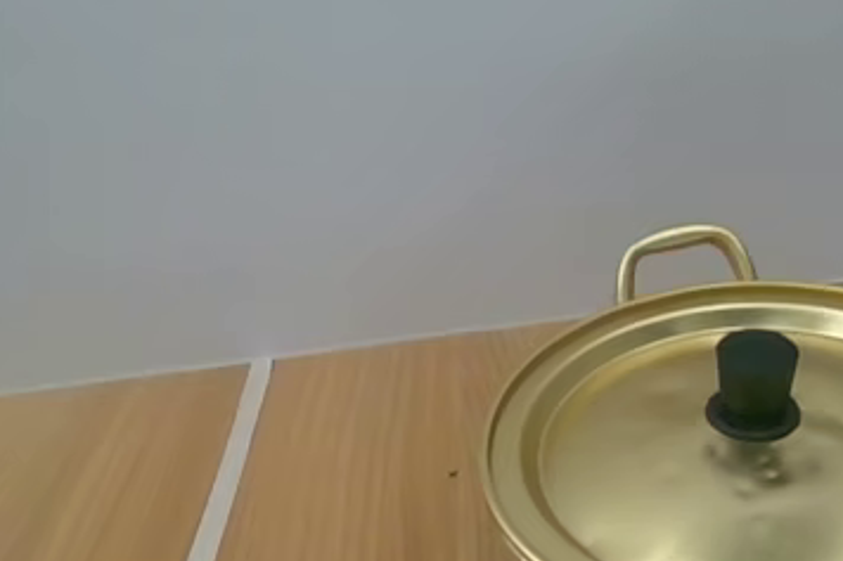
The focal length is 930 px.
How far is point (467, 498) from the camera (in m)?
0.386
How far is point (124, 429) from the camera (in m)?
0.467
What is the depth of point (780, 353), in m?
0.263
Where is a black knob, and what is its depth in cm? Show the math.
Location: (756, 377)
Opposite edges: (753, 330), (753, 441)
Apparent span = 441 − 330 = 111 px
Physical span ≈ 3.2 cm
Depth = focal length × physical span / apparent span = 930 × 3.2 / 111 = 26.8 cm
